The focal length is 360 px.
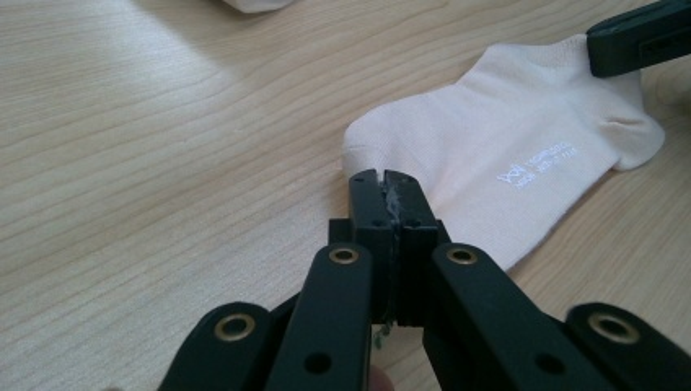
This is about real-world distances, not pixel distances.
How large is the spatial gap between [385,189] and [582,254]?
0.098 metres

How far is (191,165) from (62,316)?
0.060 meters

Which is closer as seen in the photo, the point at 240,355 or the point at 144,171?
the point at 240,355

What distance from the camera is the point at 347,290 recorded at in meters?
0.062

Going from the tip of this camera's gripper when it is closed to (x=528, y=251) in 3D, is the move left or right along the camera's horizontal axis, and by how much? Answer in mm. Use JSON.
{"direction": "right", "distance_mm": 56}

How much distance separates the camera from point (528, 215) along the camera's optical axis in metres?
0.131

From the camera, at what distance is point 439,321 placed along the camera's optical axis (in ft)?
0.240

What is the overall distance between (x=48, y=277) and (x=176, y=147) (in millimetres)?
58

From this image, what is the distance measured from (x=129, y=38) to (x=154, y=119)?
0.053 meters

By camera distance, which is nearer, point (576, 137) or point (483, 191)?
point (483, 191)

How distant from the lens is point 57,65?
0.474 feet

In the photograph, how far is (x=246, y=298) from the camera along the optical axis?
4.32 inches

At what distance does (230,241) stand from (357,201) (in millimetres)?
53

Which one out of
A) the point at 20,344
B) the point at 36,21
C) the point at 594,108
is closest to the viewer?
the point at 20,344

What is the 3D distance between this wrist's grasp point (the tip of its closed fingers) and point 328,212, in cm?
2.4

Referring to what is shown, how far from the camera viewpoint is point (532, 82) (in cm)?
18.0

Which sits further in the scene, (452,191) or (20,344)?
(452,191)

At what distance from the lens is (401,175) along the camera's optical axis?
10.3 cm

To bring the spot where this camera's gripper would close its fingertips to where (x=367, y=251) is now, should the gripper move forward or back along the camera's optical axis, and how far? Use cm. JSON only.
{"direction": "back", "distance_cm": 4.1}

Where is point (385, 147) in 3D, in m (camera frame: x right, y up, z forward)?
(0.014, 0.017, 0.124)

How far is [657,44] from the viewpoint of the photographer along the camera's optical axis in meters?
0.165

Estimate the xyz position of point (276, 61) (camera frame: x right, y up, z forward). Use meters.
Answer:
(-0.033, 0.064, 0.169)

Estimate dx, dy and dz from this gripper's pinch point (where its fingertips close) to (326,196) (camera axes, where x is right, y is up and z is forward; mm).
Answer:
(-17, 7, 21)

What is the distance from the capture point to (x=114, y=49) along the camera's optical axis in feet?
0.507

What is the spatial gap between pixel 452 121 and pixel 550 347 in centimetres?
12.1

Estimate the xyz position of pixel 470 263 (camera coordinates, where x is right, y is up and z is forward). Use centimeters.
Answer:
(2.5, -1.3, 7.0)

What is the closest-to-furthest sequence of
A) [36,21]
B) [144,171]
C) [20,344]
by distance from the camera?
[20,344] → [144,171] → [36,21]
